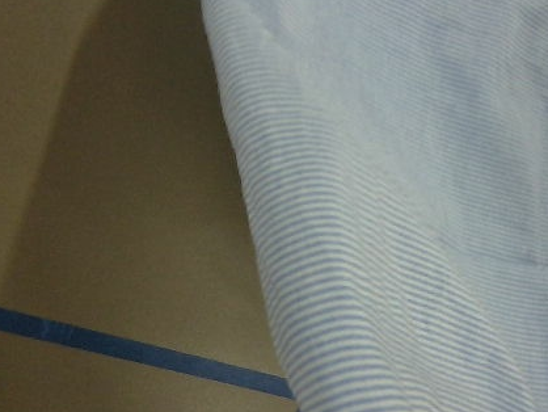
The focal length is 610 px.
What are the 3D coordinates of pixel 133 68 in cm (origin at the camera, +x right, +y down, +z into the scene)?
(-6.3, -6.1, 27.8)

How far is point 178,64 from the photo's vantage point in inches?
11.12

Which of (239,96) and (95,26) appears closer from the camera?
(239,96)

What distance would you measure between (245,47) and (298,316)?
10.0cm

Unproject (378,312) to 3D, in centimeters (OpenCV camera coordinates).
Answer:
(3.0, 3.1, 17.4)

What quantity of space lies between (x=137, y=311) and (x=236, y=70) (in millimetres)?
139

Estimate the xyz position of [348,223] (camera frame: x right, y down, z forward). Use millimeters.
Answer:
(21, 5, 176)

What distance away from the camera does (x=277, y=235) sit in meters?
0.177

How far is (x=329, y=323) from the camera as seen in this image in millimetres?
164

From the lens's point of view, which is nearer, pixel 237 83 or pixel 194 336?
pixel 237 83

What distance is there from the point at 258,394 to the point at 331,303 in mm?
173

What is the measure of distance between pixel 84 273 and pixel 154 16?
0.121m

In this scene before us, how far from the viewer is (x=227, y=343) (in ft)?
1.020

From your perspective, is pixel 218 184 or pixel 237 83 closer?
pixel 237 83

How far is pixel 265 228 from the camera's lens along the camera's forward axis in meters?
0.182

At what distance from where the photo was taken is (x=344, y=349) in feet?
0.528

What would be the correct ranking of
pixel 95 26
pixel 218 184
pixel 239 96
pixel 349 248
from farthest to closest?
pixel 218 184 > pixel 95 26 > pixel 239 96 > pixel 349 248

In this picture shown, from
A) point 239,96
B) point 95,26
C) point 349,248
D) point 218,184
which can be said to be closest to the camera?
point 349,248

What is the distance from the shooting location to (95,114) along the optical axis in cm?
27.7

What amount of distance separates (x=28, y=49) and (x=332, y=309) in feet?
0.600

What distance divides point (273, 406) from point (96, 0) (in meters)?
0.215

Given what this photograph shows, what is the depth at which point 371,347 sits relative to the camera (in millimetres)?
162

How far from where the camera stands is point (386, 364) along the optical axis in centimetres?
16.3
